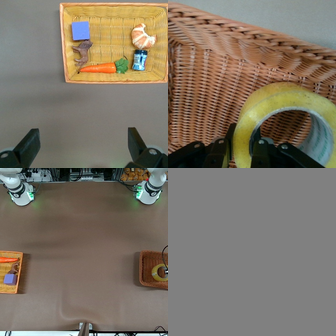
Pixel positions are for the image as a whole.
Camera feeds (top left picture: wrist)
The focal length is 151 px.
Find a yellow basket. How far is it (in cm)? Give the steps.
Pixel: (115, 79)
Opposite edges: (115, 3), (115, 82)
Size in the image = 82 - 3 = 79 px
True size ~ 28.3 cm
Depth = focal length * true size / size in the image = 151 * 28.3 / 79 = 54.1 cm
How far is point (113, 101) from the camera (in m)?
0.643
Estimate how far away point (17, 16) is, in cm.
57.9
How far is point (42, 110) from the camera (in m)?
0.642
